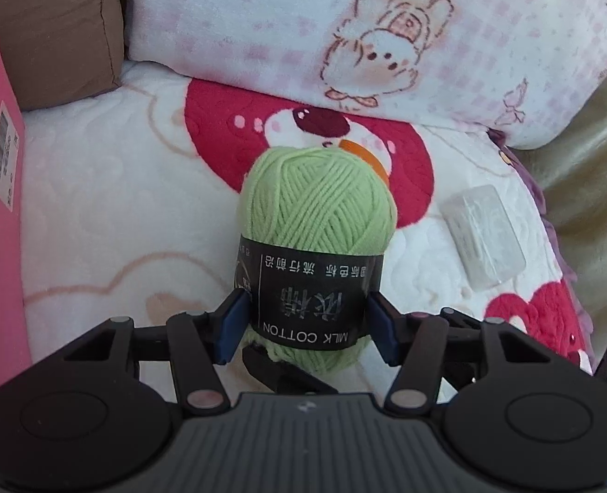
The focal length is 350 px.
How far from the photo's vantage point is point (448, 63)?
0.265m

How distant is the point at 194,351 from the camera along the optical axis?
0.265 ft

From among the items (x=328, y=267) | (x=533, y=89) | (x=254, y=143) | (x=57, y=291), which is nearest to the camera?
(x=328, y=267)

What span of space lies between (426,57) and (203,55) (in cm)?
18.7

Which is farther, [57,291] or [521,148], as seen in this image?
[521,148]

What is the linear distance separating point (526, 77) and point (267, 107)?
29.9 cm

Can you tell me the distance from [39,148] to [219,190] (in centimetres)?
13.1

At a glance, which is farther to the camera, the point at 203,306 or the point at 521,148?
the point at 521,148

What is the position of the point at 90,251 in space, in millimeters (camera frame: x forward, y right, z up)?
(171, -122, -5)

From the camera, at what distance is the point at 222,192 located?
217 mm

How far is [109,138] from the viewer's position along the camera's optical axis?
0.644 feet

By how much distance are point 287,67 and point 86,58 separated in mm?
148

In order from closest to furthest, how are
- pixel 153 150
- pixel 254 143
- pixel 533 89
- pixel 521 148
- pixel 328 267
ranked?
pixel 328 267, pixel 153 150, pixel 254 143, pixel 533 89, pixel 521 148

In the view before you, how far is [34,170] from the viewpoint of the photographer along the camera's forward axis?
0.168 m

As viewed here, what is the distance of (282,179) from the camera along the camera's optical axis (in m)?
0.139

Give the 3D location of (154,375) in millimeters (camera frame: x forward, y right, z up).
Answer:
(159, -77, -69)

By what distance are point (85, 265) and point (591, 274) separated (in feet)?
2.498

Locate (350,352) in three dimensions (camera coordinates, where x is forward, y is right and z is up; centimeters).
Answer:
(14.2, 2.0, -4.6)

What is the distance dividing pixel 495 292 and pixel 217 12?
1.063 feet

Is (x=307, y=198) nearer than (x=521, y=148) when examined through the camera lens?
Yes

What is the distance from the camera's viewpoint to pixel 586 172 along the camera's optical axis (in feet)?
1.724

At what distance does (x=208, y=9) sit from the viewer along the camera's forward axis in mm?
175

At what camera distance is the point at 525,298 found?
0.976ft
